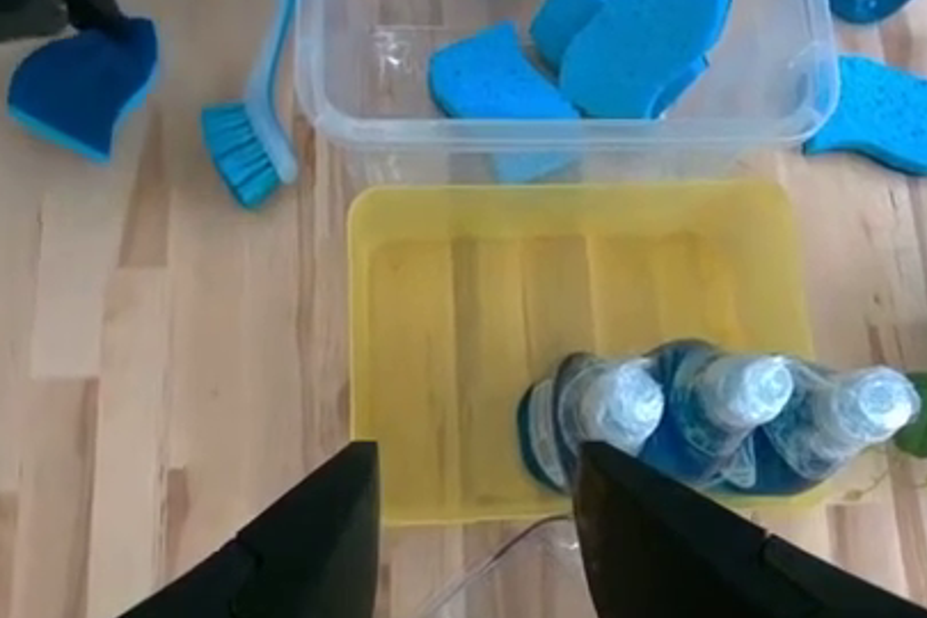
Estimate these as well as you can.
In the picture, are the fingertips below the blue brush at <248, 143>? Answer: yes
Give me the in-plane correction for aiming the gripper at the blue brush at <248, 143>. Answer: left by 11.7 cm and up by 0.9 cm
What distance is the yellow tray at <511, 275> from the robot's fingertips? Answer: 37.4 cm
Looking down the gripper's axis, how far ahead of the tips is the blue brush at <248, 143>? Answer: 37.8 cm
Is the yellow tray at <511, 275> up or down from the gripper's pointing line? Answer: down
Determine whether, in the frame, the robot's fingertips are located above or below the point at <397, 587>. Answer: above
